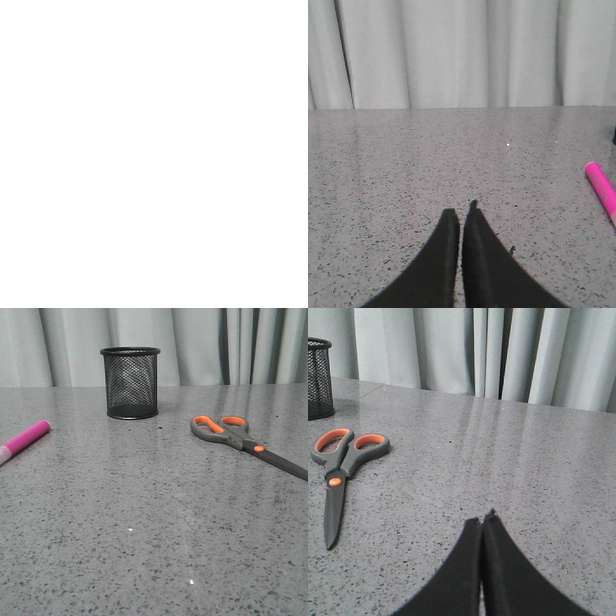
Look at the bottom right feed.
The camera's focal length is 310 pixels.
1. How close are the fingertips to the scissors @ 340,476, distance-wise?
22.1 cm
